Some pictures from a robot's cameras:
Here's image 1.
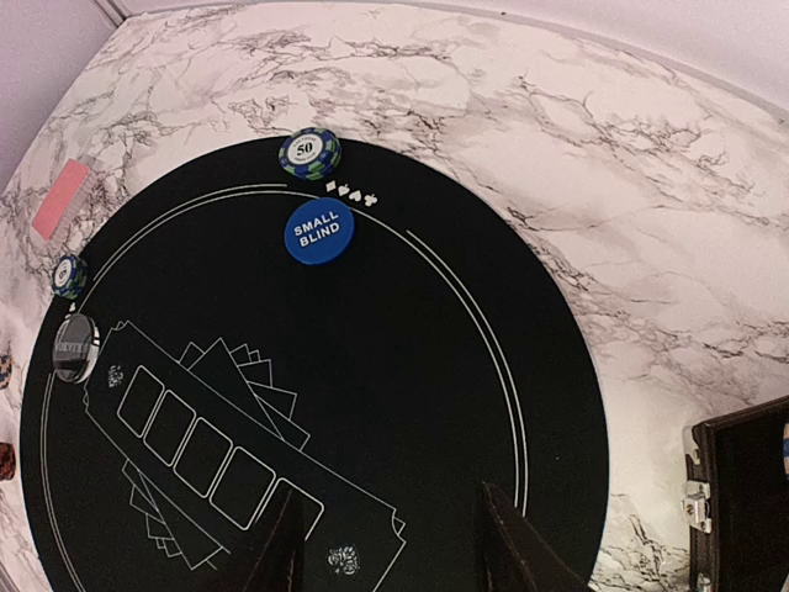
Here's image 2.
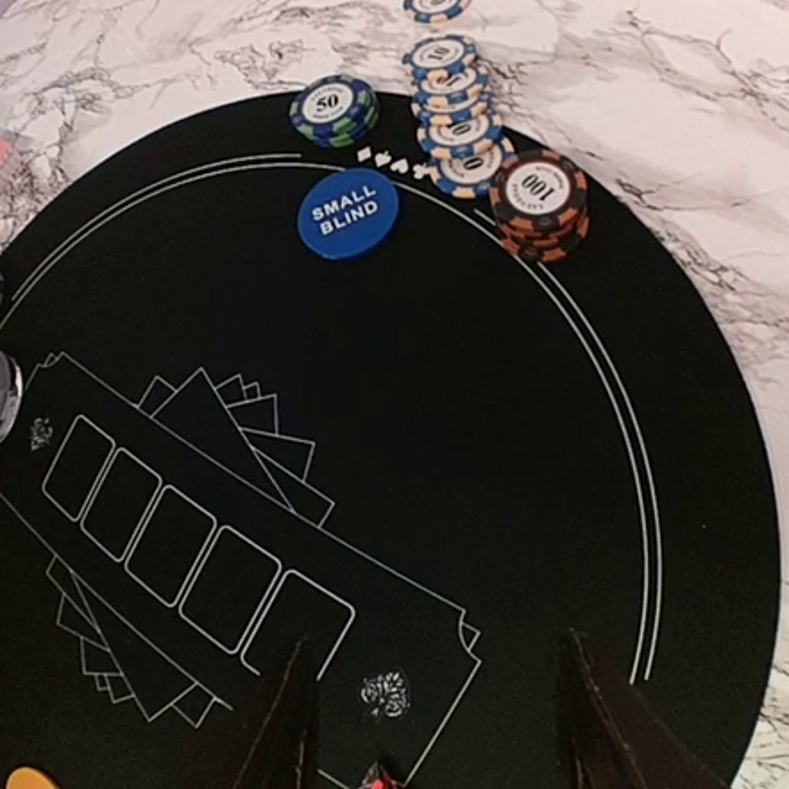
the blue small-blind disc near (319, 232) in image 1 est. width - 4.9 centimetres.
